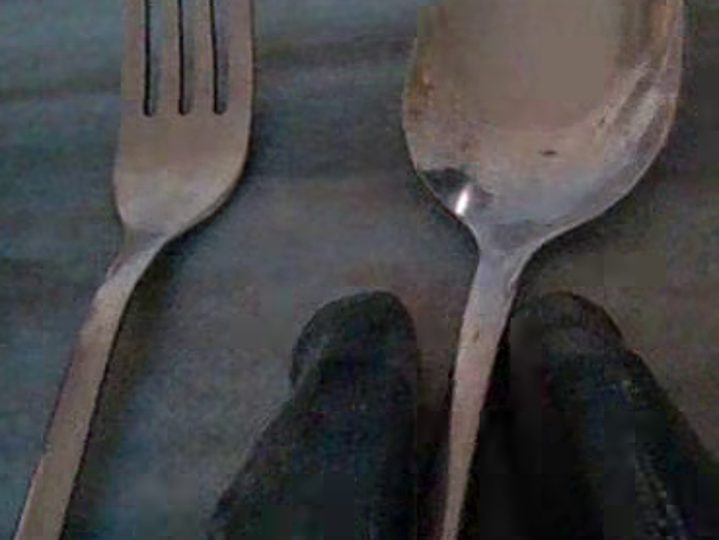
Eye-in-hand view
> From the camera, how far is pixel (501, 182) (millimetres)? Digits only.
117
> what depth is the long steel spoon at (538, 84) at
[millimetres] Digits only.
120
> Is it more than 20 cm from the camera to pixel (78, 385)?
nope
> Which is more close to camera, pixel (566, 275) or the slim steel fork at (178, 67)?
pixel (566, 275)
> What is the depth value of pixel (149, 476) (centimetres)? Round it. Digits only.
10
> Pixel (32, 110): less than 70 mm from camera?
nope
